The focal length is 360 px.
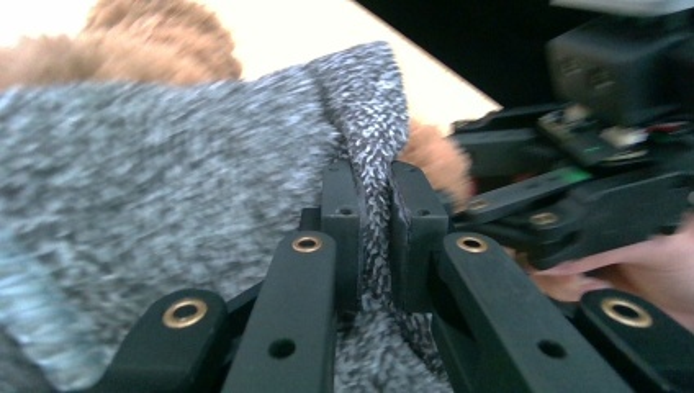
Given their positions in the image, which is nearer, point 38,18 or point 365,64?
point 365,64

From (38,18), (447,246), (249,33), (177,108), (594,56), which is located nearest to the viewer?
(447,246)

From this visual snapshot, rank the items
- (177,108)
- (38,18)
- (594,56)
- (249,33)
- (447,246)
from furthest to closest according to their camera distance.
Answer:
1. (249,33)
2. (38,18)
3. (594,56)
4. (177,108)
5. (447,246)

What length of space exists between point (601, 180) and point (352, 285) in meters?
0.10

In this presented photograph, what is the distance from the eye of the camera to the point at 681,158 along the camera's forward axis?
125 millimetres

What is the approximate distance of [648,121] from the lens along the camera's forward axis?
0.425 feet

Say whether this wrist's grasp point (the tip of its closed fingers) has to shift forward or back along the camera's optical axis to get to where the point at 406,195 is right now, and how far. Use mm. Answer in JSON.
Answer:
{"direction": "back", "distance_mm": 19}

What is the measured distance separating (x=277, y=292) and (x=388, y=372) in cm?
5.3

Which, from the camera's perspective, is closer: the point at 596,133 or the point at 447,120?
the point at 596,133

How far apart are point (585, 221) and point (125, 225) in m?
0.14

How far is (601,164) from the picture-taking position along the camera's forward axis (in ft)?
0.43

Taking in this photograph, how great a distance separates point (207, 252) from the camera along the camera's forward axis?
0.10 meters

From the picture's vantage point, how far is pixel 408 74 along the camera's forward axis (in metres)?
0.35

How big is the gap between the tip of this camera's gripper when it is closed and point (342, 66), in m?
0.04

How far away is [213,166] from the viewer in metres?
0.10

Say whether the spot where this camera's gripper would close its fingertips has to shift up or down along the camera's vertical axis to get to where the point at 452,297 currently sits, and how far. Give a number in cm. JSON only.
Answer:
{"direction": "down", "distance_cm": 2.6}

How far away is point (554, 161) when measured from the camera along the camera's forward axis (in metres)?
0.15

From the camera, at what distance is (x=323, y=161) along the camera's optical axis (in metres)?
0.11

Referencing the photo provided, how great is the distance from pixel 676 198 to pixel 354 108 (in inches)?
4.70

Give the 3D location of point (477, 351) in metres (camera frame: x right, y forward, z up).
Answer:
(0.025, 0.067, -0.029)

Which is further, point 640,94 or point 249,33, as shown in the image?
point 249,33

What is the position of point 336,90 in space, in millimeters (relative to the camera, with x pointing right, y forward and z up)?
(-4, 116, 35)

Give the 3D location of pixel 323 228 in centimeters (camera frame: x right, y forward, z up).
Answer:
(-0.6, 8.2, -0.7)

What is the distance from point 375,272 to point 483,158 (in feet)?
0.34

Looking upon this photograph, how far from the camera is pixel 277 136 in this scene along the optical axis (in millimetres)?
110

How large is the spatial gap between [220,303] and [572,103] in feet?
0.54

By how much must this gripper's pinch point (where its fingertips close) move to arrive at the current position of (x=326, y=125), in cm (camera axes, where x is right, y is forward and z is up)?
(-1.1, 0.7, 1.8)
